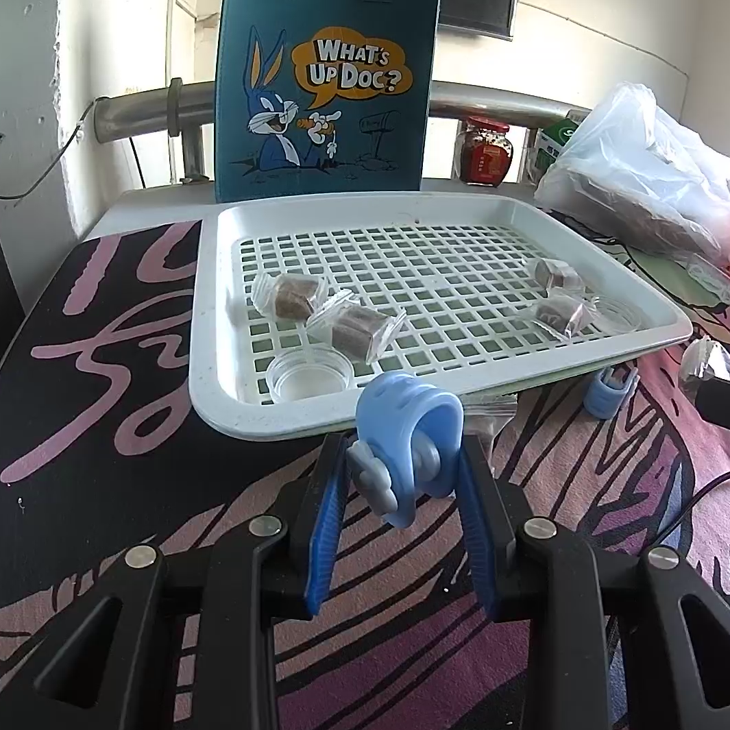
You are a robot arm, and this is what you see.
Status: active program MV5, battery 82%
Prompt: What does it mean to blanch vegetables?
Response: Boil them briefly, then cool them in ice water.

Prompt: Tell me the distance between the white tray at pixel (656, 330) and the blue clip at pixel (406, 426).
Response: 21 centimetres.

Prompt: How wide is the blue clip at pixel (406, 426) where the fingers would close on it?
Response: 3 centimetres.

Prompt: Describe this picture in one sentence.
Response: A black gripper holds a light blue plastic clip-like object above a table with a patterned cloth, in front of a basket-like tray of small wrapped items and a cartoon rabbit picture.

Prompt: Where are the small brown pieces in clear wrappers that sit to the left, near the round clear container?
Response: They are on the white grid-bottomed tray.

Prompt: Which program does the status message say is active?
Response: The active program is MV5.

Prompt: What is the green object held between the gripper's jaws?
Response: The held object is light blue, not green.

